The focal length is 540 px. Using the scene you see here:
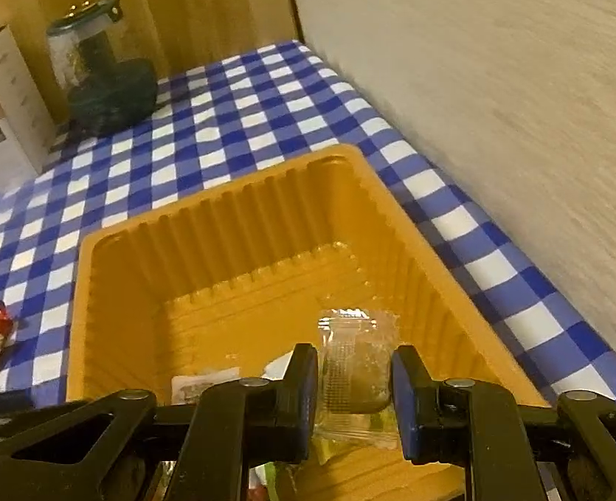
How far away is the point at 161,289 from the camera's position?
1.352 feet

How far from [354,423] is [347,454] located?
6.54 inches

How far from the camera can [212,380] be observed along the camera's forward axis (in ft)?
1.05

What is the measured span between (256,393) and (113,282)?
30.8 centimetres

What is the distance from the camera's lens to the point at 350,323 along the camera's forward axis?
15.2 centimetres

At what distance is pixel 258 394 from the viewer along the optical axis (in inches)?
3.92

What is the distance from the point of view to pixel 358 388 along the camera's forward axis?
13.7 centimetres

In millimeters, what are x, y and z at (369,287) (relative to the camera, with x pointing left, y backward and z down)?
(-42, -377, 25)

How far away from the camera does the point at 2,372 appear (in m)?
0.40

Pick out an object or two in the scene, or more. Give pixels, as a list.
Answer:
- clear snack packet [355, 358]

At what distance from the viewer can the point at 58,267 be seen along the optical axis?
49.6cm

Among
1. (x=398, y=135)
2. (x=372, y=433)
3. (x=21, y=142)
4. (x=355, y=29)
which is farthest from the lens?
(x=21, y=142)

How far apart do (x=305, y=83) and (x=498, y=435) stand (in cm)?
63.3

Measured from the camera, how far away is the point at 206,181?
0.54m

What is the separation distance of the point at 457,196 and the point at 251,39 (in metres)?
0.50

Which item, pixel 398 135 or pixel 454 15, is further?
pixel 398 135

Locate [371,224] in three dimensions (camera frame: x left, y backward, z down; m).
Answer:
(-0.041, -0.355, -0.017)

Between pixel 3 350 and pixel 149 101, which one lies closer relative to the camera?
pixel 3 350
